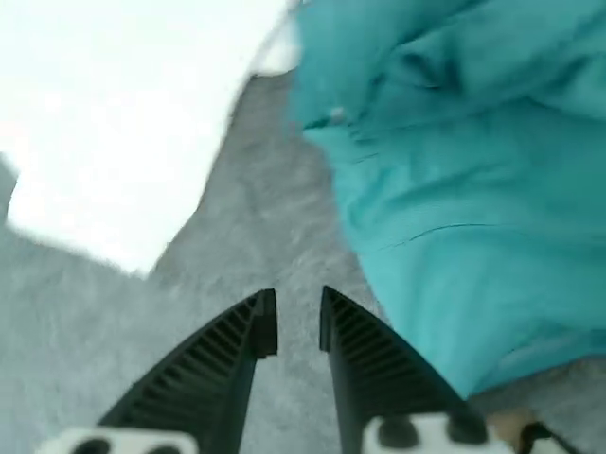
> Estimate the distance from the camera to point column 190, row 342. (in inches) Reply in plain English.
The camera is 4.1 inches from point column 190, row 342.
> Depth estimate for point column 279, row 300, please. (in inches) Reply in plain English.
It's 9.5 inches away.
> Could you check which is nearer to the camera, point column 350, row 85 or point column 15, row 251? Reply in plain English.
Point column 350, row 85, it seems.
> From this vantage point, how far off is point column 139, row 343, in inches? Reply in plain English.
Looks like 10.1 inches.
> How far is point column 107, row 273 from where the picture was taken, in inches? Reply in plain English.
I'd say 9.9 inches.
> Checking: how far is point column 139, row 343 from point column 279, row 300, in inches? Reply in plain English.
Estimated: 3.6 inches.
